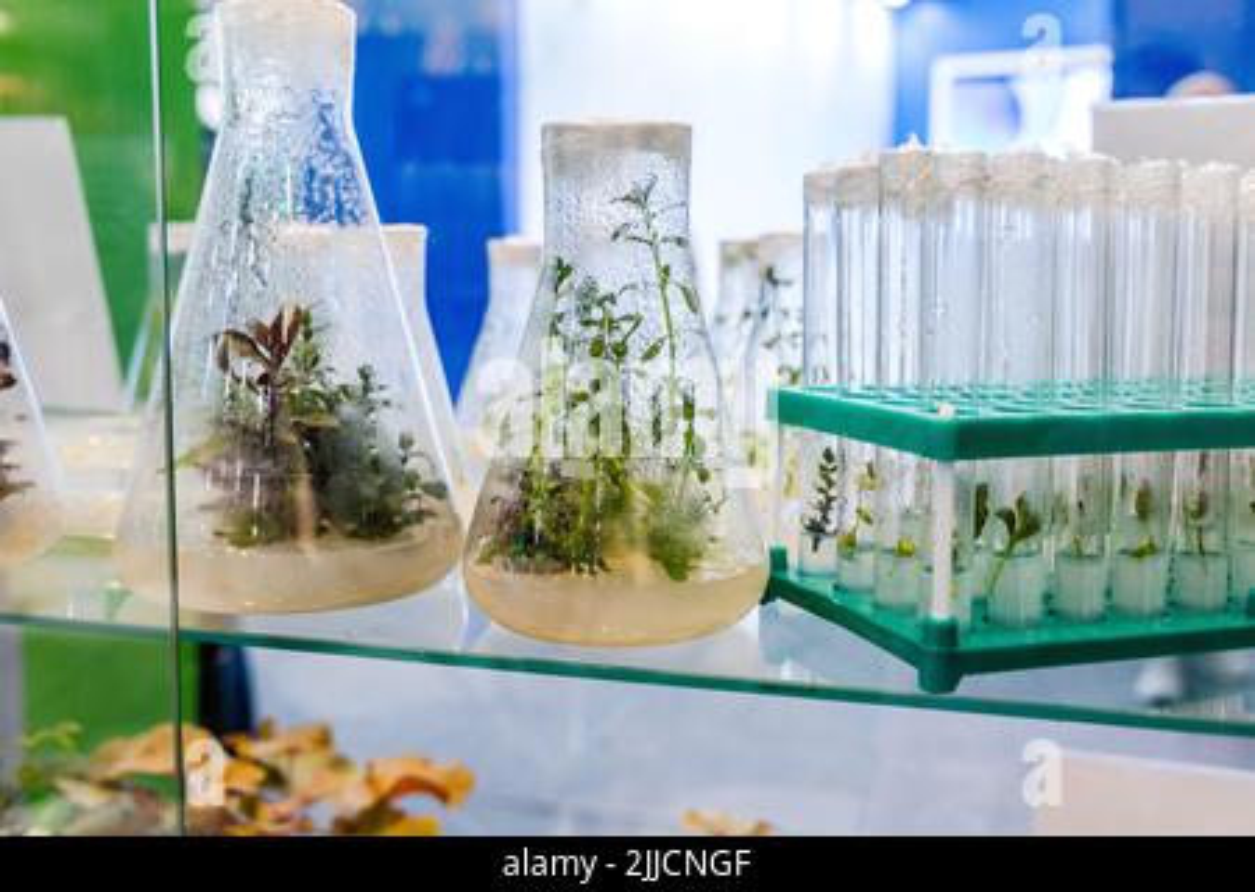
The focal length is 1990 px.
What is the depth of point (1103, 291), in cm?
58.1
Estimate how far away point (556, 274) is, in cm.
58.4
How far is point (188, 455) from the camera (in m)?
0.588
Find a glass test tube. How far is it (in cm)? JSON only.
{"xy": [1016, 380], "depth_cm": 57.7}
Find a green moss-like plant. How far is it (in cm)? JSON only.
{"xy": [612, 458], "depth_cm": 56.5}
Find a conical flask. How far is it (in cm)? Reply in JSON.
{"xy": [617, 419], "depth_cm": 56.9}
